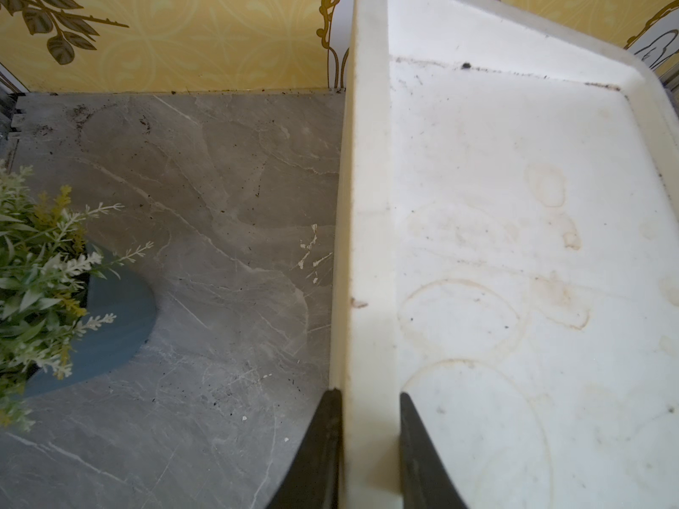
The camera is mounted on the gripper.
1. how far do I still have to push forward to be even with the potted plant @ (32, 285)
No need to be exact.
8 centimetres
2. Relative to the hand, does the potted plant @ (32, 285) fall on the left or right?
left
